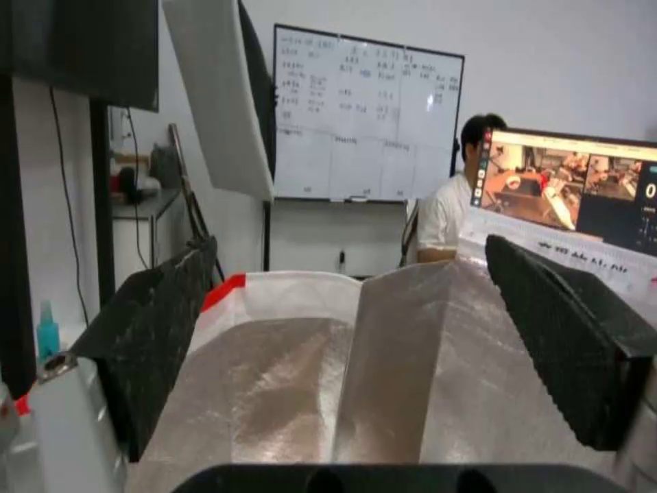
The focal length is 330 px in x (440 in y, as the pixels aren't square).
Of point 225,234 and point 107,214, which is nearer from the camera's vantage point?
point 107,214

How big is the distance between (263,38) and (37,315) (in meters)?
2.156

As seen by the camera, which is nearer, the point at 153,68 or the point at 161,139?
the point at 153,68

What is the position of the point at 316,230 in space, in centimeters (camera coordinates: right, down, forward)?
(-10.4, -10.5, 299.9)

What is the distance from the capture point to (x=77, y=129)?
3.552ft

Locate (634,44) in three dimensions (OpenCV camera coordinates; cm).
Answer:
(311.1, -154.1, 335.9)

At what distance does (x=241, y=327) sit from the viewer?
0.866 ft

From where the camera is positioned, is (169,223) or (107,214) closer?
(107,214)

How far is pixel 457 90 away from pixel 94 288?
114.08 inches

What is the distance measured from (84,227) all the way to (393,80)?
2.361 meters

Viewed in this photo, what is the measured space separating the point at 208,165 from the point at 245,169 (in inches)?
13.75

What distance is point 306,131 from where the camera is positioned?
2.668 meters

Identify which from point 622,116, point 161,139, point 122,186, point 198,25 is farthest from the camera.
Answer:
point 622,116

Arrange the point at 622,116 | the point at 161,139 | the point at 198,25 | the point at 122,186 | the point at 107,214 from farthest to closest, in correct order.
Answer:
the point at 622,116, the point at 161,139, the point at 122,186, the point at 198,25, the point at 107,214

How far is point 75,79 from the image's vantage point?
2.247 feet

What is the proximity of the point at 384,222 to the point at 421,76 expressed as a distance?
3.337ft

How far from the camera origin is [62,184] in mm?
996

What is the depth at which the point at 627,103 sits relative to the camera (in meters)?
3.460

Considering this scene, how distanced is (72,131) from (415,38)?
8.534 ft

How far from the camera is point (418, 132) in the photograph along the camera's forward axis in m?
2.947

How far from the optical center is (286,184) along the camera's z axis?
8.807ft

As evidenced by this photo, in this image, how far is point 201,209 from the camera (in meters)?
2.717

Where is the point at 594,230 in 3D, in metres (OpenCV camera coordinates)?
(0.857, -0.038, 1.057)
